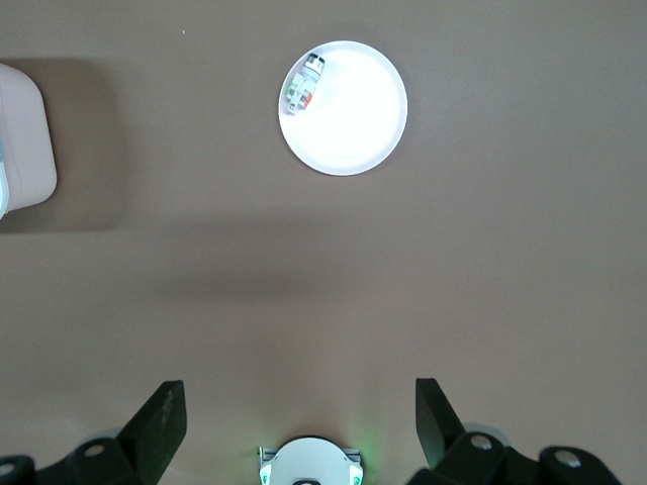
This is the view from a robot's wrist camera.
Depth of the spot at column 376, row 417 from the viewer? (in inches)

Somewhere near 27 in.

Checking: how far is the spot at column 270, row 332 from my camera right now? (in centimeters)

The camera is 66 cm from the spot at column 270, row 332.

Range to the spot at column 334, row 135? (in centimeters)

About 58 cm from the camera.

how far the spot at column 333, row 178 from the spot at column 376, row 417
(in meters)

About 0.43 m apart.

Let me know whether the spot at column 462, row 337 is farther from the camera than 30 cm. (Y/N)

Y

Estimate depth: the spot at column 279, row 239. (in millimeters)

I'd estimate 619 mm.

